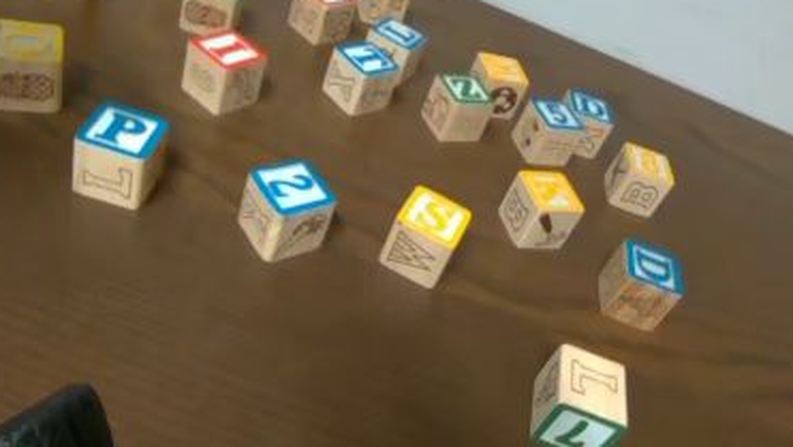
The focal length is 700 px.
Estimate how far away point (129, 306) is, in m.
0.268
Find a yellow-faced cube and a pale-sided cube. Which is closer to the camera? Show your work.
Yellow-faced cube: pixel (432, 221), depth ~ 31.9 cm
Pale-sided cube: pixel (580, 409), depth ~ 26.9 cm
Depths: 26.9 < 31.9
Answer: pale-sided cube
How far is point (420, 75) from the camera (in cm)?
47.6
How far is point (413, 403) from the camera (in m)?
0.280
